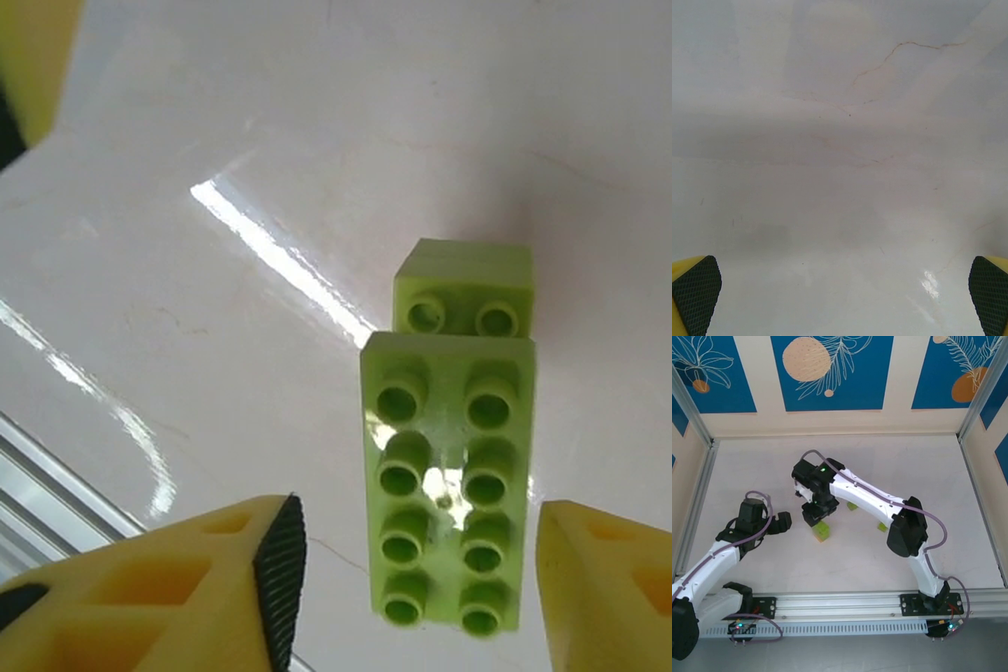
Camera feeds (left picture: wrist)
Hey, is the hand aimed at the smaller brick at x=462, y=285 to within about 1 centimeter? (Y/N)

N.

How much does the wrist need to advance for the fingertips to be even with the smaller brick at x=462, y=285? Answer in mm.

The smaller brick at x=462, y=285 is 52 millimeters ahead.

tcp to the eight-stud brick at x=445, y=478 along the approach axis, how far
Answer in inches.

That'd be 0.7 inches.

